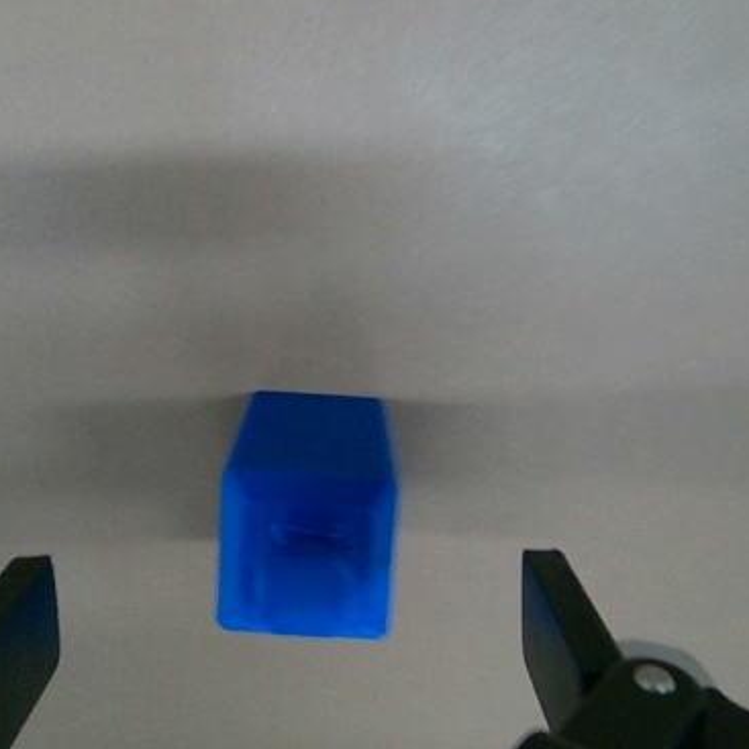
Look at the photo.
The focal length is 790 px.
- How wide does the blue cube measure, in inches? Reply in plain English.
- The real-world width of the blue cube is close to 1.7 inches.
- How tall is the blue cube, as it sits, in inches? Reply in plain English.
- As it sits, the blue cube is 2.8 inches tall.
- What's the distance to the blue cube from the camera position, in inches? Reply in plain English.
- The estimated depth of the blue cube from the camera is 7.9 inches.
